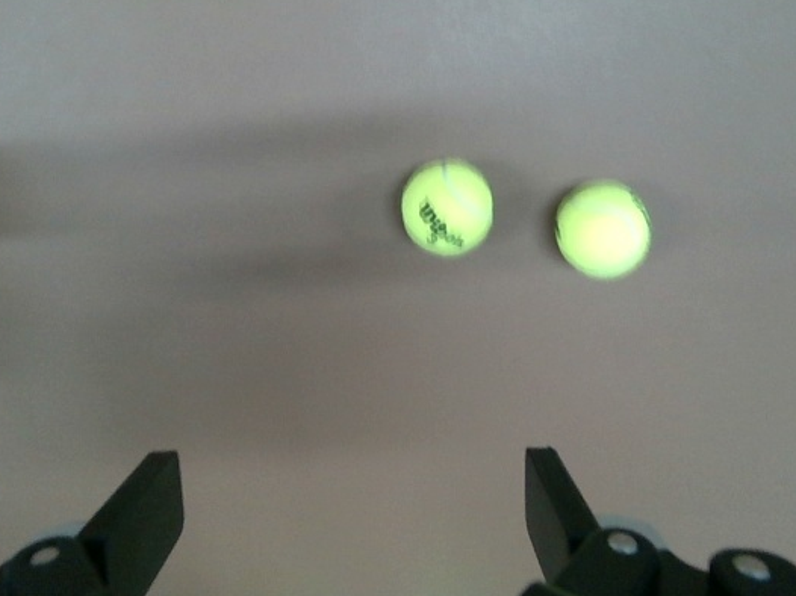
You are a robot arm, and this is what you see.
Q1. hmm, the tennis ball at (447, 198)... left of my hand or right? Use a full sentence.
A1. To bring the tool in line with the tennis ball at (447, 198), nudge it right.

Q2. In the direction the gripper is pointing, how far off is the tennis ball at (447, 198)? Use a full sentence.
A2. The forward distance from the fingertips along the approach axis to the tennis ball at (447, 198) is 9.9 in.

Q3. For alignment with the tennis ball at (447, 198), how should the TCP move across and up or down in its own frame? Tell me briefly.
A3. You'd move 2.0 in to the right and 2.5 in up.

